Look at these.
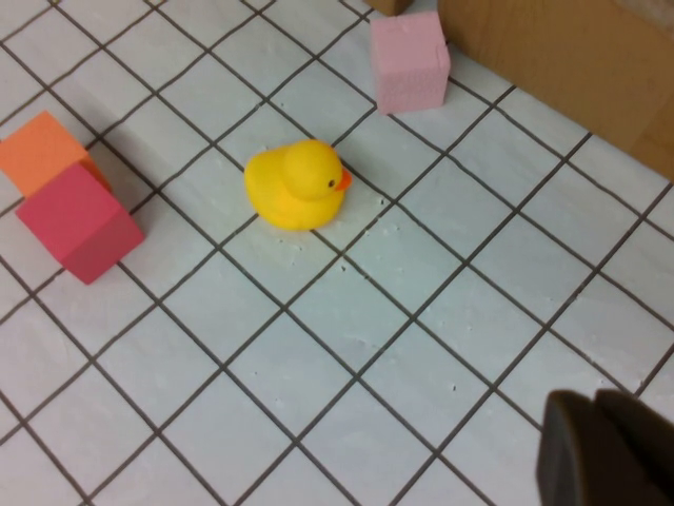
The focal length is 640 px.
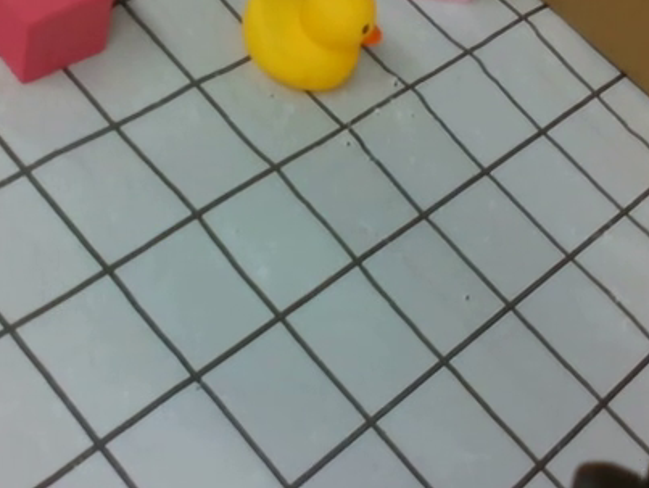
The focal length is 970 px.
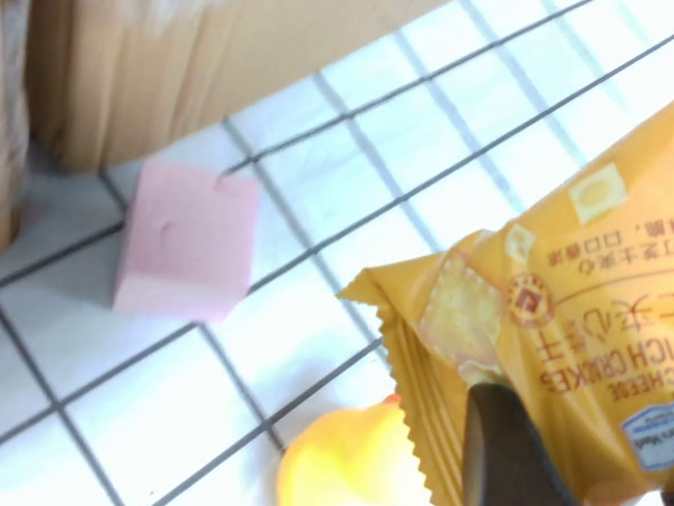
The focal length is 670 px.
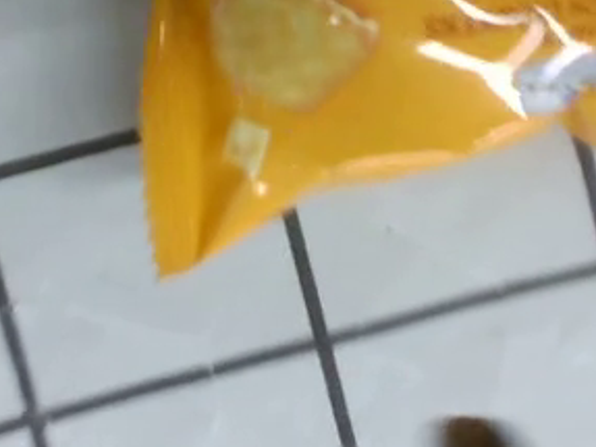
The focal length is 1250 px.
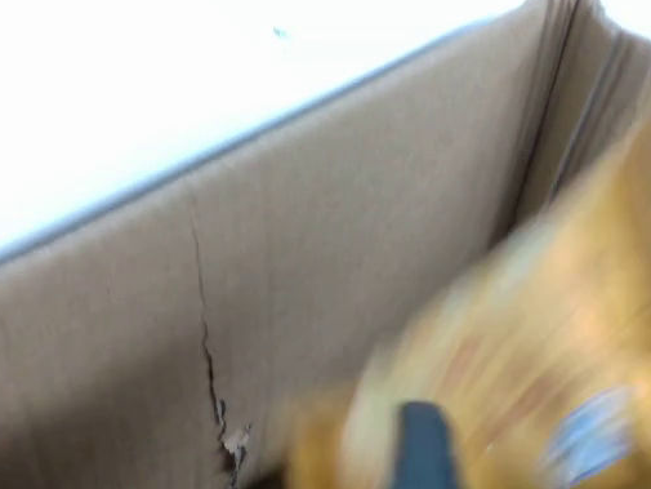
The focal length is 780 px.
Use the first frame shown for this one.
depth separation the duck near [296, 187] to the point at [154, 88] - 6.4 cm.
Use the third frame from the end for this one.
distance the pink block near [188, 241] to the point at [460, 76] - 17.1 cm.
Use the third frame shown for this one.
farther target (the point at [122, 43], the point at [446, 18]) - The point at [446, 18].
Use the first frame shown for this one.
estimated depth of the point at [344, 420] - 28.7 cm.
